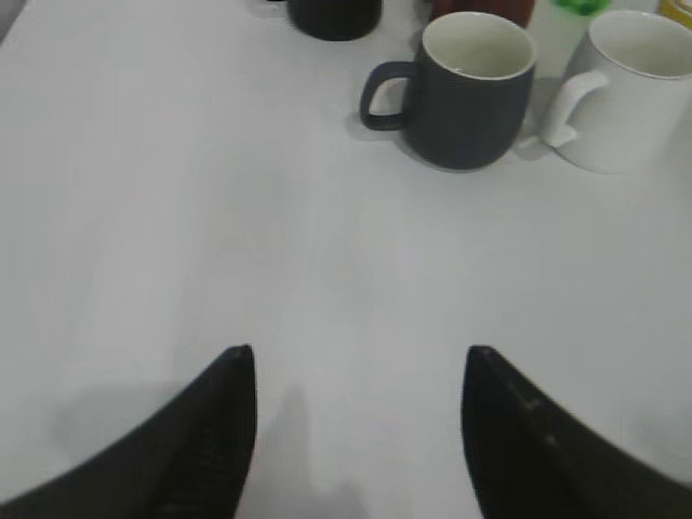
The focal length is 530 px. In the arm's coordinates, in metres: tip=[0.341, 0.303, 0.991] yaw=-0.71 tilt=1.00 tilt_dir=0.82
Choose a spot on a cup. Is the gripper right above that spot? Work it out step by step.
Cup: at (613, 114)
Where the gripper would land: (325, 514)
Error right in the image ≈ 0.186 m
Error up in the image ≈ 0.243 m
Image right, in the arm's axes = (cos(yaw), sin(yaw)) = (cos(-0.71), sin(-0.71)) = (0.758, -0.652)
Image up, in the arm's axes = (-sin(yaw), cos(yaw)) = (0.652, 0.758)
Move = error right · image right + error up · image up = 0.186 · (0.758, -0.652) + 0.243 · (0.652, 0.758) = (0.299, 0.063) m
Target = tip + move = (0.341, 0.303) + (0.299, 0.063) = (0.640, 0.366) m
Distance to move = √(0.299² + 0.063²) = 0.306 m
Lined up (within 0.02 m)? 0.306 ≥ 0.02, so no
